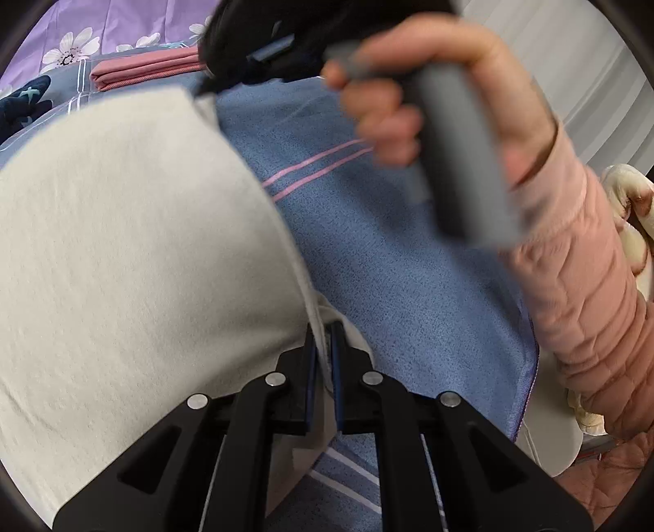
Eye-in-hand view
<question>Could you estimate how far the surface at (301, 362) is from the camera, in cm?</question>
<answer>8.7 cm</answer>
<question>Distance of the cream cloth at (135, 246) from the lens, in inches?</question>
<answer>3.8 in</answer>
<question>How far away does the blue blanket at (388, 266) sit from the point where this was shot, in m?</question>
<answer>0.165 m</answer>
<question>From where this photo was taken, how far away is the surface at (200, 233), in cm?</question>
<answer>11.1 cm</answer>
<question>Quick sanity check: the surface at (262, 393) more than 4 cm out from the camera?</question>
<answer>yes</answer>
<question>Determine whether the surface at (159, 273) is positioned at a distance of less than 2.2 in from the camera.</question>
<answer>no</answer>
